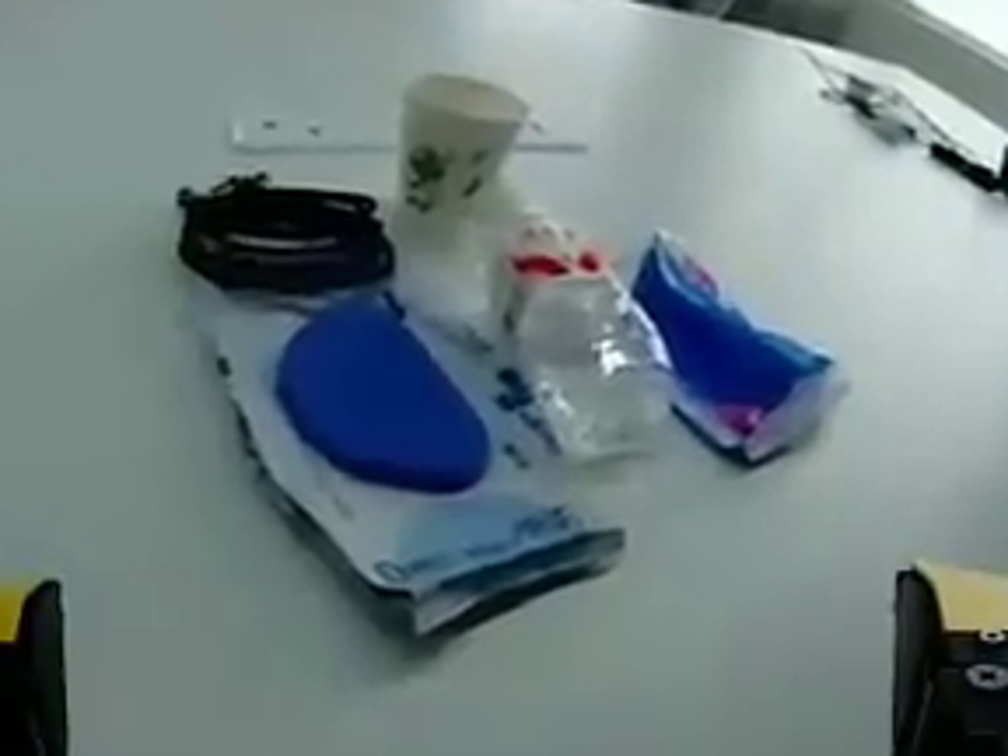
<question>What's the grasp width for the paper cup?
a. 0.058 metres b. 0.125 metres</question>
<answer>a</answer>
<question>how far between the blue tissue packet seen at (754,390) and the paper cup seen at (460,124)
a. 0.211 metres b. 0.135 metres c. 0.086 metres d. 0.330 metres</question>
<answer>a</answer>
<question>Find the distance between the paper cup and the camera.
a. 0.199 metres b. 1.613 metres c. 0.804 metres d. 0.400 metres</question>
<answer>d</answer>
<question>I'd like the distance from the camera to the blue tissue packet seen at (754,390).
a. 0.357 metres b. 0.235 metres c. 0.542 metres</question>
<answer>a</answer>
